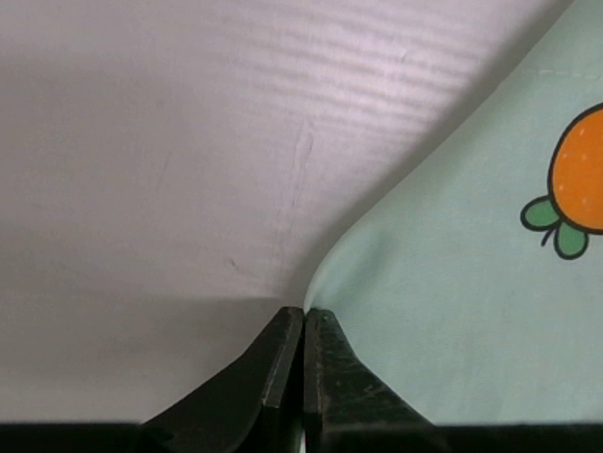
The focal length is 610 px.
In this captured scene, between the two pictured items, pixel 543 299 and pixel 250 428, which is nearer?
pixel 250 428

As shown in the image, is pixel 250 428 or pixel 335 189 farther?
pixel 335 189

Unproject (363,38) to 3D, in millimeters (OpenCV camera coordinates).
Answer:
(14, -43, 139)

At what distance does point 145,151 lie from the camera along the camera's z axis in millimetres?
137

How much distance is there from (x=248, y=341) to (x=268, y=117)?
5.3cm

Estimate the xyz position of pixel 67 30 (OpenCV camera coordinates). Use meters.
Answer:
(-0.049, -0.041, 0.131)

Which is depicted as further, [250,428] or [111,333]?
[111,333]

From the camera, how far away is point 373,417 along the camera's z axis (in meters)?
0.080

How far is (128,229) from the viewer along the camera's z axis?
13.9cm

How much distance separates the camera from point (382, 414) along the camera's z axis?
81mm

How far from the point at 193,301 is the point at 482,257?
0.232ft

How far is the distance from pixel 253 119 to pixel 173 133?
18 millimetres

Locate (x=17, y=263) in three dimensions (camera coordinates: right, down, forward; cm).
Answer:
(-6.3, 0.8, 13.7)

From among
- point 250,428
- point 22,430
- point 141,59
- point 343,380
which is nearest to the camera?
point 22,430

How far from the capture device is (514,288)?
151mm

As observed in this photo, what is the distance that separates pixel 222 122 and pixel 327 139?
0.96 inches

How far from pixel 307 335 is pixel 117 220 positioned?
0.168 feet

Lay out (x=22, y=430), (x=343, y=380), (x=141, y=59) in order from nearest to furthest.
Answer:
(x=22, y=430) < (x=343, y=380) < (x=141, y=59)

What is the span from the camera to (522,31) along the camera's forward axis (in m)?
0.144

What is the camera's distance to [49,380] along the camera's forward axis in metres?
0.142

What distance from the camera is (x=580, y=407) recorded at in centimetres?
16.0

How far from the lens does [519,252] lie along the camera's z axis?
150 mm

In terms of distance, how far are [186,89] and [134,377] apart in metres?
0.068
